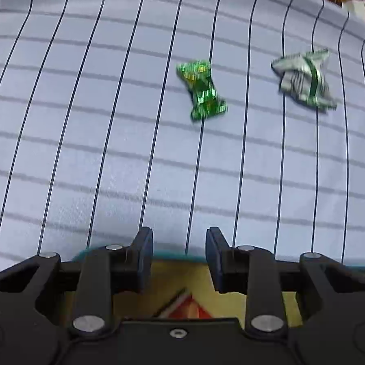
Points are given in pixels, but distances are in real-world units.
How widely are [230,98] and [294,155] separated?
85 mm

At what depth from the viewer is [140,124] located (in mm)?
265

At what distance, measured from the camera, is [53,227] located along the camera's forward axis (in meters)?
0.239

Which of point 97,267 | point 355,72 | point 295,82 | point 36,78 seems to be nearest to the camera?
point 97,267

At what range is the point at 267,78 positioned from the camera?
29.5 centimetres

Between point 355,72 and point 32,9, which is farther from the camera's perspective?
point 355,72

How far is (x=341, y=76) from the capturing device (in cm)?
31.4

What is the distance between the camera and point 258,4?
293 millimetres

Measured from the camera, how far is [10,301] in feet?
0.208

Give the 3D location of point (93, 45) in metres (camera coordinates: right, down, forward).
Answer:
(-0.089, -0.135, 0.270)

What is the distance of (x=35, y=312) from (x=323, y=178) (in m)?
0.289

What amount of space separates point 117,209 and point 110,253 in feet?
0.506

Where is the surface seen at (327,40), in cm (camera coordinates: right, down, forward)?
(18.2, -17.4, 31.7)

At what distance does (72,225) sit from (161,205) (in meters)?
0.077

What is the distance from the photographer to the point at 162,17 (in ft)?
0.940

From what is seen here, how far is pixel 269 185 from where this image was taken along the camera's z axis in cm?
27.5

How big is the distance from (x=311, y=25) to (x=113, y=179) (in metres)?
0.291

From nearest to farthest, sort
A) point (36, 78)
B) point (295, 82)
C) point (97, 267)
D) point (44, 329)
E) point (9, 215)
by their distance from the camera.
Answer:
1. point (44, 329)
2. point (97, 267)
3. point (9, 215)
4. point (36, 78)
5. point (295, 82)

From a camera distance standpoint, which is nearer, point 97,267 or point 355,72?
point 97,267

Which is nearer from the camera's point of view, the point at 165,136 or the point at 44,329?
the point at 44,329

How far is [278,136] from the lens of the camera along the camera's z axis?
0.936ft

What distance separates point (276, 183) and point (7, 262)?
0.252m

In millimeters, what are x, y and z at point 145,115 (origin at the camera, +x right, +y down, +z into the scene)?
(-33, -60, 268)
